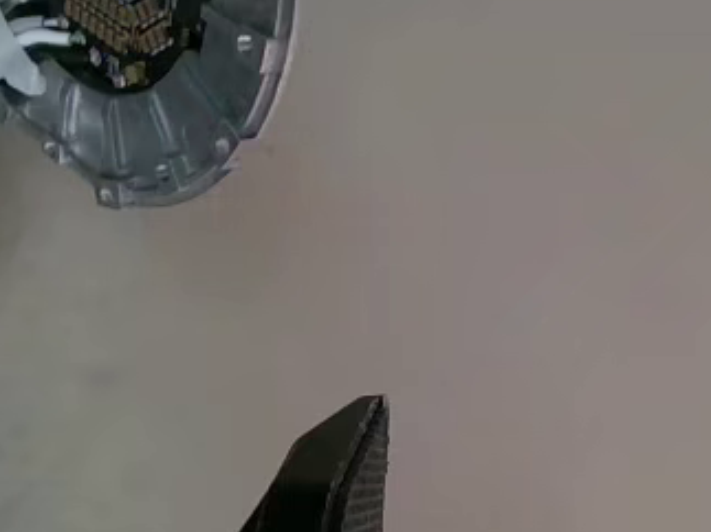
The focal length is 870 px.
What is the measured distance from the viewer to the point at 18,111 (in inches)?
7.04

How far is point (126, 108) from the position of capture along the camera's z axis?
16.6 cm

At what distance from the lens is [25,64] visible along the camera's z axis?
17.4cm

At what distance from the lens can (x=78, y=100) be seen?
0.171 meters

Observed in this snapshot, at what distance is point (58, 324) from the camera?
0.650 feet

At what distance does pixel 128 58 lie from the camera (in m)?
0.165

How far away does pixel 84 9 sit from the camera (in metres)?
0.167

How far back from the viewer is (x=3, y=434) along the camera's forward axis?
7.48 inches
